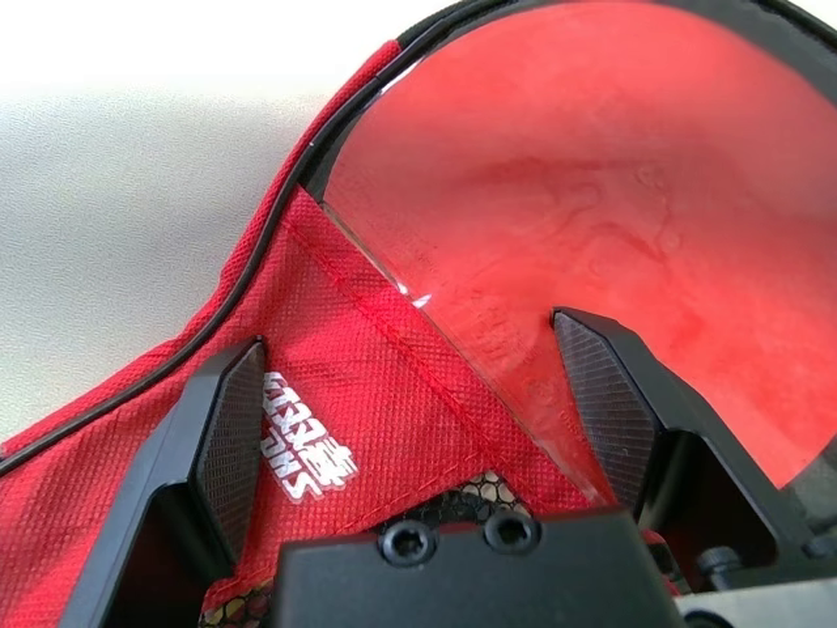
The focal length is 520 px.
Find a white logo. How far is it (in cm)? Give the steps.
Pixel: (305, 438)
Endpoints: (268, 464), (318, 418)
Size in the image = √((318 − 268)² + (464 − 418)²) = 68 px
Actual size ≈ 1.5 cm
Depth = focal length × actual size / size in the image = 520 × 1.5 / 68 = 11.5 cm
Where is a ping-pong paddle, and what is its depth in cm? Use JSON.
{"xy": [628, 183], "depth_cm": 13.2}
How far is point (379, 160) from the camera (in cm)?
13.0
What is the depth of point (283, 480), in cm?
11.4
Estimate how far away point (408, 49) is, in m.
0.140
